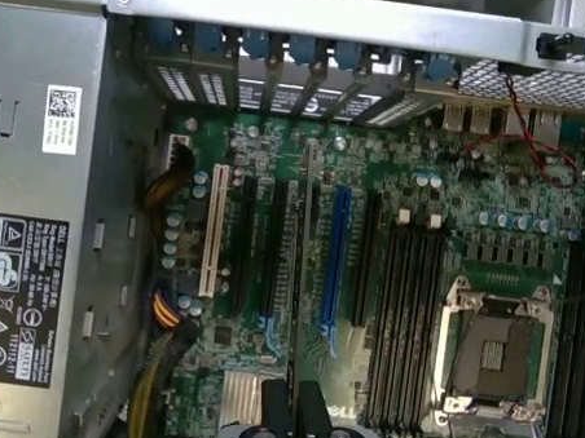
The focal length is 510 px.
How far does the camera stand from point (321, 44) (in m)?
0.225

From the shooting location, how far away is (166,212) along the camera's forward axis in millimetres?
335

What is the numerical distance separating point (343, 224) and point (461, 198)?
8.5 cm

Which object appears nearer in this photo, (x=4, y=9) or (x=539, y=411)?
(x=4, y=9)

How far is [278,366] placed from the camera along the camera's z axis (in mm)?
347

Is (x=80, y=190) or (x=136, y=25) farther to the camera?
(x=136, y=25)

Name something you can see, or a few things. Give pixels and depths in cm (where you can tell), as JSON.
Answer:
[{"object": "ram", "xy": [302, 262]}, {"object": "processor socket", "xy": [497, 340], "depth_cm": 36.0}]

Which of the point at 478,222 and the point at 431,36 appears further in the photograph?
the point at 478,222

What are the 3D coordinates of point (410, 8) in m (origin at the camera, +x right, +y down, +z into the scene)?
(0.044, -0.079, 0.193)

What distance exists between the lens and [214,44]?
8.57 inches

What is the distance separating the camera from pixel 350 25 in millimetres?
190

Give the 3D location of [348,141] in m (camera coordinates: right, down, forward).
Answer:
(0.037, -0.053, 0.347)

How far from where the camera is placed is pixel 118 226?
0.250 metres

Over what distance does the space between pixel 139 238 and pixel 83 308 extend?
10.7cm

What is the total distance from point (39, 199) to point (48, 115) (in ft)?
0.105

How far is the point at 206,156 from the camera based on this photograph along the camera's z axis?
0.338 meters

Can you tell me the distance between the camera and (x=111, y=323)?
10.25 inches

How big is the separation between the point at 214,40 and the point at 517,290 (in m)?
0.268
